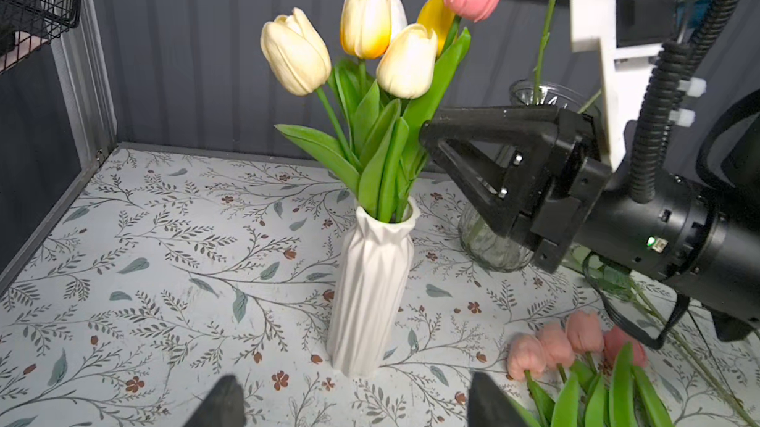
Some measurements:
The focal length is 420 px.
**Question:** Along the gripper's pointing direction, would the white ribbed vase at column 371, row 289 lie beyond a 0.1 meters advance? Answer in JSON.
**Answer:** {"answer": true}

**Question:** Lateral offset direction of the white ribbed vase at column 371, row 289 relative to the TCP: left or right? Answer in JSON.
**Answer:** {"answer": "right"}

